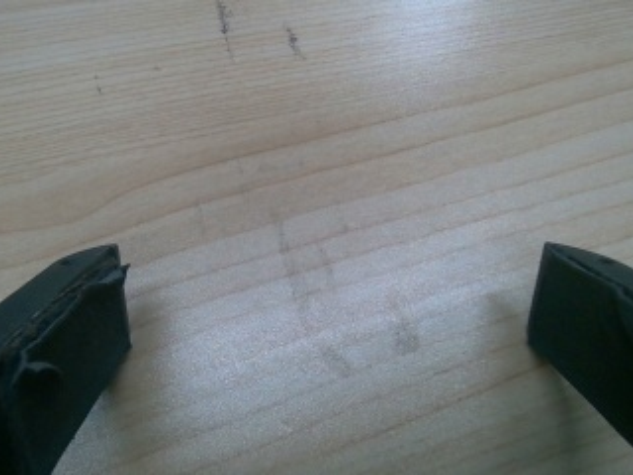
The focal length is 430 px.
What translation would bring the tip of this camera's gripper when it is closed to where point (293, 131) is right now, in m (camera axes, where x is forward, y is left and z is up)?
(0.013, 0.008, 0.038)

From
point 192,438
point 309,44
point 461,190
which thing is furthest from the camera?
point 309,44

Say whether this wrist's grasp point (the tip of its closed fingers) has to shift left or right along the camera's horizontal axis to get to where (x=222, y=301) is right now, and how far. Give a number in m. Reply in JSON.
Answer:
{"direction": "left", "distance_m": 0.024}

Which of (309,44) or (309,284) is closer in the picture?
(309,284)

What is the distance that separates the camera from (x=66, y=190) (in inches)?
4.36

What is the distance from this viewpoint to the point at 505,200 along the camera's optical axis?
0.12 metres

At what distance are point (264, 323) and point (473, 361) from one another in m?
0.05

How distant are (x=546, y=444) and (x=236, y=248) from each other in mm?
83

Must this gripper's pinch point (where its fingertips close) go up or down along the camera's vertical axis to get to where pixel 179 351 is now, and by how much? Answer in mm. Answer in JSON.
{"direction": "down", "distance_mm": 20}

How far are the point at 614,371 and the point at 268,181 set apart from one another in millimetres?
85

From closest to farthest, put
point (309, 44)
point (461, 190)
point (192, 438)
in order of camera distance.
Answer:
point (192, 438), point (461, 190), point (309, 44)

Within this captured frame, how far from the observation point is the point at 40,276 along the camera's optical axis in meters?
0.07

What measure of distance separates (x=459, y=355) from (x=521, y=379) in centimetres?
1.4

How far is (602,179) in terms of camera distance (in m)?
0.13

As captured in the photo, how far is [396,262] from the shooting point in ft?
0.36

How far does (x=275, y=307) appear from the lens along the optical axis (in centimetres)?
10.3

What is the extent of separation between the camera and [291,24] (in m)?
0.15

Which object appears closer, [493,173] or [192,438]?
[192,438]

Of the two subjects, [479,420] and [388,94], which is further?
[388,94]

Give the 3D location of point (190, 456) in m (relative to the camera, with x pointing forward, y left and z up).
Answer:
(0.088, 0.026, -0.046)

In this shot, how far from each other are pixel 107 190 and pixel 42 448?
7.1cm

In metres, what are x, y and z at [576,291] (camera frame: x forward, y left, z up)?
(0.081, -0.047, -0.010)

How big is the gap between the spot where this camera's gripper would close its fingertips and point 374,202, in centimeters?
2.2

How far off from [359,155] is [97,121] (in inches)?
3.05

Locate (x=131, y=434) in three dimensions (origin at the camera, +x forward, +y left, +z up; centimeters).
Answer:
(8.8, 3.9, -4.2)

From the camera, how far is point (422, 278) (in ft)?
0.36

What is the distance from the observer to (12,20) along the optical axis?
0.14 metres
